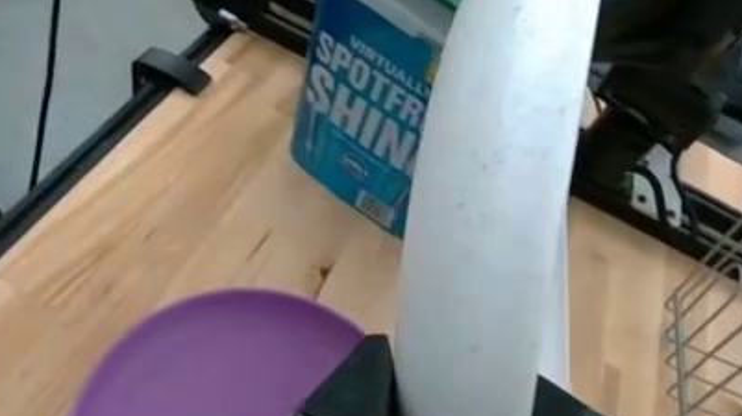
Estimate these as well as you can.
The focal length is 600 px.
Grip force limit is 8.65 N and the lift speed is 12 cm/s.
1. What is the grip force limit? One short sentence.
The grip force limit is 8.65 N.
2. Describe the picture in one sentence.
A dark gripper holds a smooth, curved white object above a wooden table with a purple plate, a blue-labelled container and a wire rack.
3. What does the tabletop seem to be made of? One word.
Wood
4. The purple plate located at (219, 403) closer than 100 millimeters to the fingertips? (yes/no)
no
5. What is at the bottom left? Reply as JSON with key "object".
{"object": "purple plate"}
